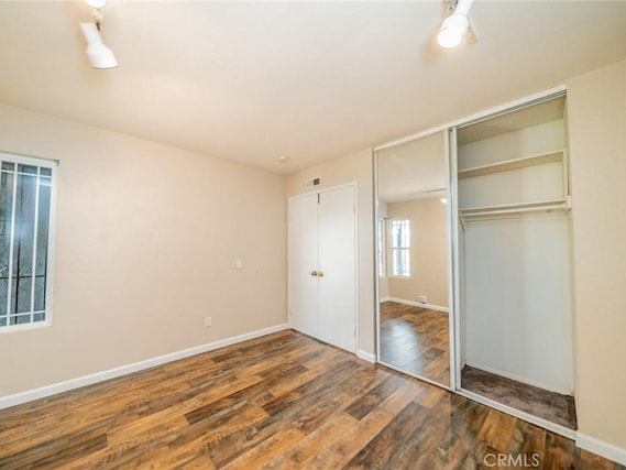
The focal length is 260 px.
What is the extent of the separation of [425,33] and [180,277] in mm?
3239

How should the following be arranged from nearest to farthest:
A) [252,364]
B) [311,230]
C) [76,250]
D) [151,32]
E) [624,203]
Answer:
1. [151,32]
2. [624,203]
3. [76,250]
4. [252,364]
5. [311,230]

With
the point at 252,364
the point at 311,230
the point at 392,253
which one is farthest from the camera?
the point at 392,253

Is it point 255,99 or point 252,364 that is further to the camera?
point 252,364

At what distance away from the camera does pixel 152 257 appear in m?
2.89

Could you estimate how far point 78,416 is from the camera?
2.00m

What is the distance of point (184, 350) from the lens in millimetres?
3103

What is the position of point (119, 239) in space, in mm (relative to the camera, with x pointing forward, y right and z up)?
(2665, -2083, -48)

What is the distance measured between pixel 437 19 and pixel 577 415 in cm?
287

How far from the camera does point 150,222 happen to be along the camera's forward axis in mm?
2888

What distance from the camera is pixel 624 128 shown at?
181 cm

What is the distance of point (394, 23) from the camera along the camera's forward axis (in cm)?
146

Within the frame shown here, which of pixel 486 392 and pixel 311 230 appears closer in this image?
pixel 486 392

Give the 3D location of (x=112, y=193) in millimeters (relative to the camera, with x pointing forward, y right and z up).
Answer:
(2637, -2134, 442)

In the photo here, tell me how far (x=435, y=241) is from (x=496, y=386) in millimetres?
2596

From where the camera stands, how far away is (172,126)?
2.55 metres

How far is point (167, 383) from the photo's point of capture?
2.53 metres

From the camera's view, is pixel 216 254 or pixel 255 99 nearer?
pixel 255 99

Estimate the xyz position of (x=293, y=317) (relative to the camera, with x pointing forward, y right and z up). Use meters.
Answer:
(4.22, -0.34, -1.35)

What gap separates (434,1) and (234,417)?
3.01m

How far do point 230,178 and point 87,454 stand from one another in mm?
3017

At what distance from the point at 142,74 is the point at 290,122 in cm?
125

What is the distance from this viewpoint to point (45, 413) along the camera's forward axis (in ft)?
6.63
